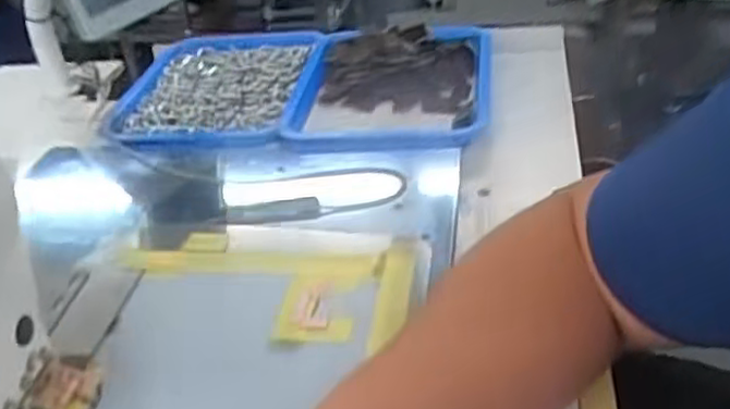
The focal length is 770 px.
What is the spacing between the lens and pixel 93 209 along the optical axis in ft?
2.475

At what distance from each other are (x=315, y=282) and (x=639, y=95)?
646 mm

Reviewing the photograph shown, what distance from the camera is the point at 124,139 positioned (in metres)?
0.841

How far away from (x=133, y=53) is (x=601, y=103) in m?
1.560

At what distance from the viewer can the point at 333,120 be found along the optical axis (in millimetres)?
834

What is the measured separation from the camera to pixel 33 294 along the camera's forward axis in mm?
431

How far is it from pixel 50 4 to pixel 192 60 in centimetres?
19.0

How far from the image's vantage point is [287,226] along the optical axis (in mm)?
671

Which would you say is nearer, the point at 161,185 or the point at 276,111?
the point at 161,185

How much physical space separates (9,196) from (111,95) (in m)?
0.599

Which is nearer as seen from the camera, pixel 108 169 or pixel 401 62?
pixel 108 169

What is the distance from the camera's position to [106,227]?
747 mm

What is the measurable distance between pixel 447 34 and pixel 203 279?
47.0cm

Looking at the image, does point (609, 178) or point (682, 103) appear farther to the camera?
point (682, 103)

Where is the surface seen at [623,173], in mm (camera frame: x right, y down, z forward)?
(145, -17, 433)

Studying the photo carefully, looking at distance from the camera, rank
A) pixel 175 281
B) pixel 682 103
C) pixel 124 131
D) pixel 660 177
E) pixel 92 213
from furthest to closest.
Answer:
pixel 682 103 > pixel 124 131 > pixel 92 213 > pixel 175 281 > pixel 660 177

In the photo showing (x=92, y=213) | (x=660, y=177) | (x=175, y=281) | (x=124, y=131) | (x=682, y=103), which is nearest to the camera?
(x=660, y=177)

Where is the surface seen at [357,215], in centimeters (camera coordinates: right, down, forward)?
(-0.6, 1.0, 67.9)

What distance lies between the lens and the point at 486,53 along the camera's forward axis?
0.891 m

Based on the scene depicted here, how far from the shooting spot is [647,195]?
16.90 inches

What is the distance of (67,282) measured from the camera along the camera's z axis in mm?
568

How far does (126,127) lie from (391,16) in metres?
1.754

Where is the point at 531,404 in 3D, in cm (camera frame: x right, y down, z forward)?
(9.1, 10.9, 42.2)
